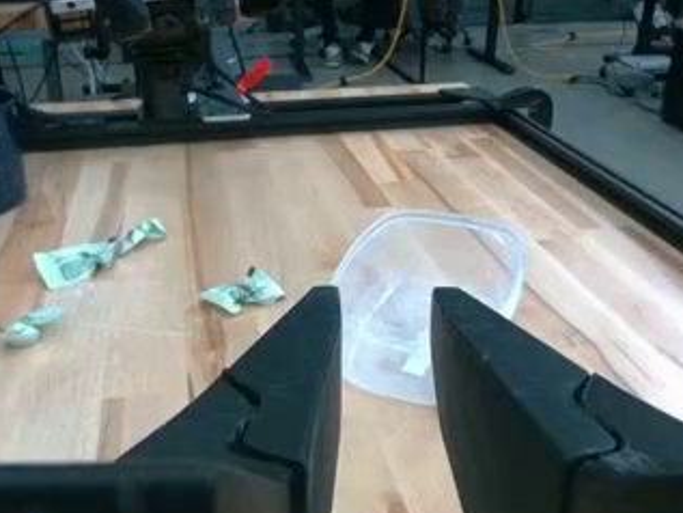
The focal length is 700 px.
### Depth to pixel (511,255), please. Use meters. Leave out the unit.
0.503

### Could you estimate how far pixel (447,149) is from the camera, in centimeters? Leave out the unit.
71.7

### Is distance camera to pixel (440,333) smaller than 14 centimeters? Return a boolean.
True

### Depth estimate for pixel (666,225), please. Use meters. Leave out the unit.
0.550

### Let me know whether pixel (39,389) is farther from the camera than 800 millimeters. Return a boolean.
False

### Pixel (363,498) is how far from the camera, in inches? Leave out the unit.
12.4

